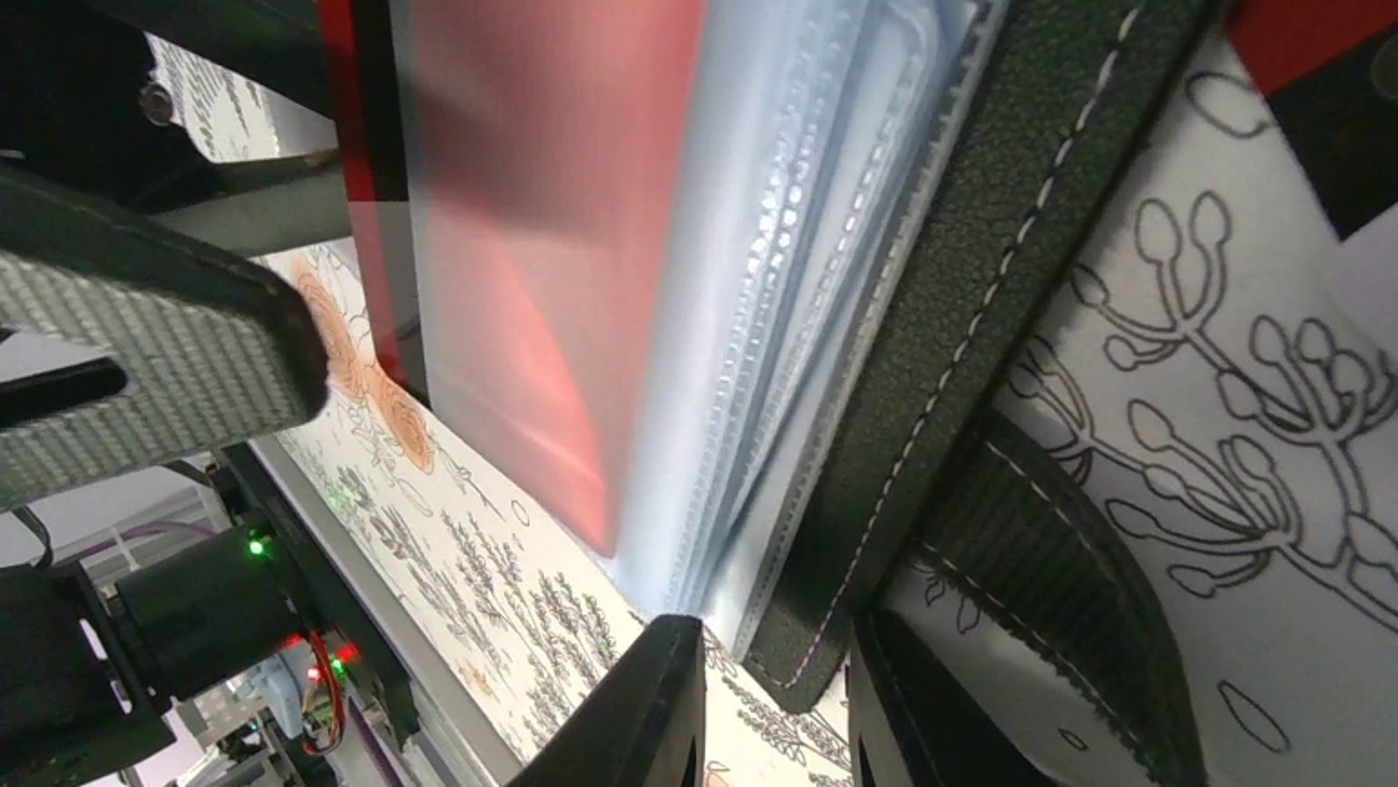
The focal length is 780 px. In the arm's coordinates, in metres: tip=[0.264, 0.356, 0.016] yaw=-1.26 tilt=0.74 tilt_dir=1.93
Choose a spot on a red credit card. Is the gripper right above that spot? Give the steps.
Red credit card: pixel (1386, 20)
Where the gripper would land: (798, 644)
Error right in the picture ≈ 0.040 m
Error up in the picture ≈ 0.071 m
Picture right, in the arm's axes = (cos(yaw), sin(yaw)) = (cos(-1.26), sin(-1.26)) = (0.306, -0.952)
Picture up, in the arm's axes = (-sin(yaw), cos(yaw)) = (0.952, 0.306)
Move = error right × picture right + error up × picture up = 0.040 × (0.306, -0.952) + 0.071 × (0.952, 0.306) = (0.080, -0.016) m
Target = tip + move = (0.264, 0.356) + (0.080, -0.016) = (0.344, 0.340) m
Length of the move = √(0.080² + (-0.016)²) = 0.082 m
Lined up (within 0.02 m)? 0.082 ≥ 0.02, so no
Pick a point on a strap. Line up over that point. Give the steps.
Strap: pixel (1016, 537)
Where the gripper would land: (798, 644)
Error right in the picture ≈ 0.024 m
Error up in the picture ≈ 0.028 m
Picture right, in the arm's axes = (cos(yaw), sin(yaw)) = (cos(-1.26), sin(-1.26)) = (0.306, -0.952)
Picture up, in the arm's axes = (-sin(yaw), cos(yaw)) = (0.952, 0.306)
Move = error right × picture right + error up × picture up = 0.024 × (0.306, -0.952) + 0.028 × (0.952, 0.306) = (0.034, -0.014) m
Target = tip + move = (0.264, 0.356) + (0.034, -0.014) = (0.298, 0.342) m
Length of the move = √(0.034² + (-0.014)²) = 0.037 m
Lined up before the move (within 0.02 m)? 0.037 ≥ 0.02, so no
